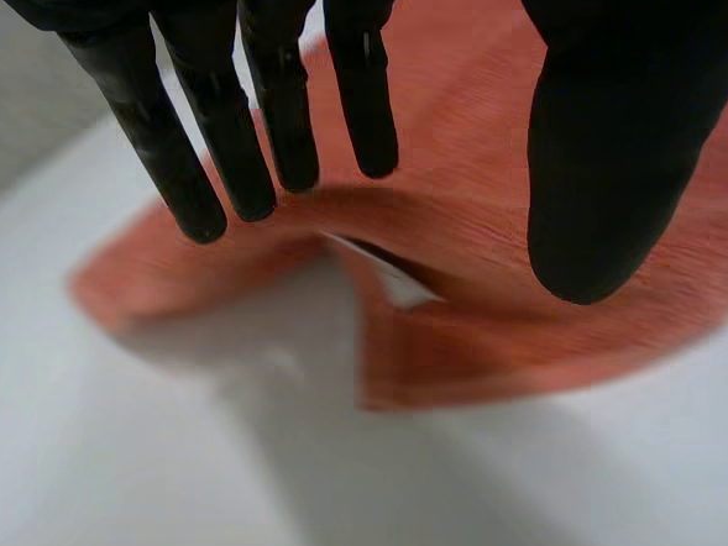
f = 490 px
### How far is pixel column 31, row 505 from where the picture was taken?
about 9 in

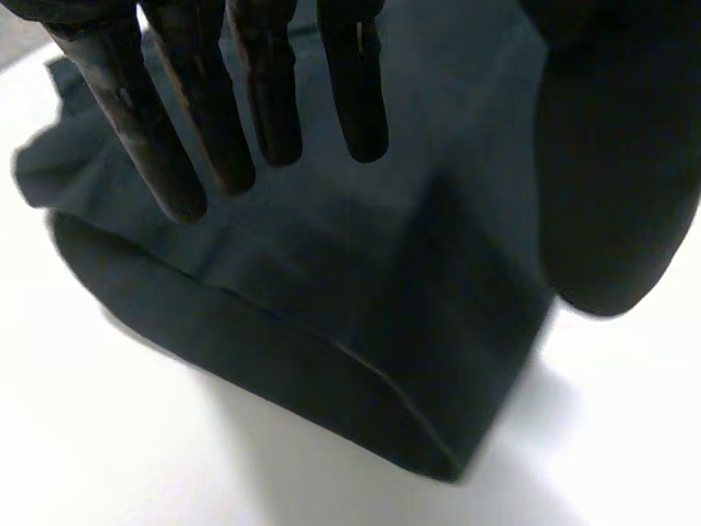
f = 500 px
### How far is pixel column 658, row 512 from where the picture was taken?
about 10 in

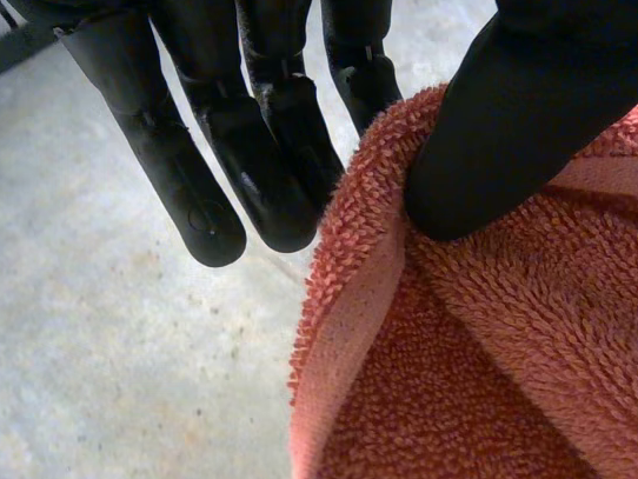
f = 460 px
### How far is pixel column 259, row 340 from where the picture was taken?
about 30 in

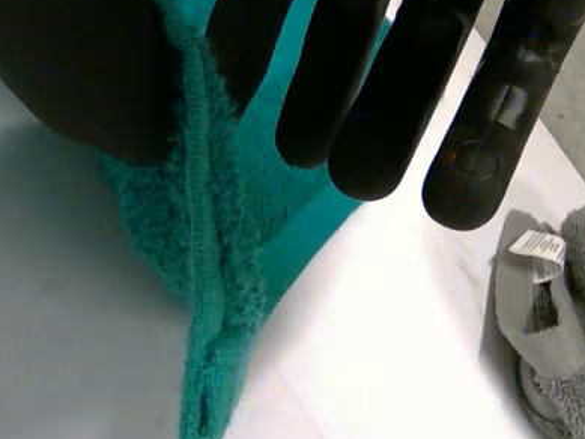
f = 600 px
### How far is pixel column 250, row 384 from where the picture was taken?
about 7 in

